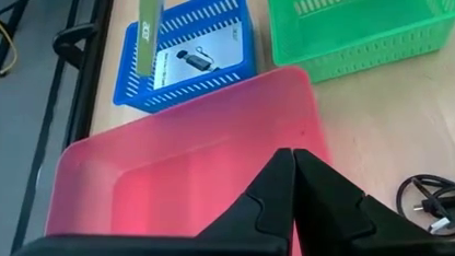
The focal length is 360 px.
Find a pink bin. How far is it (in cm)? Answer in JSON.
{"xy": [153, 175], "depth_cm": 36.9}
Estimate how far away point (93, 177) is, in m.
0.363
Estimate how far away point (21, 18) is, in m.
2.815
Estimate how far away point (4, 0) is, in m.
3.148
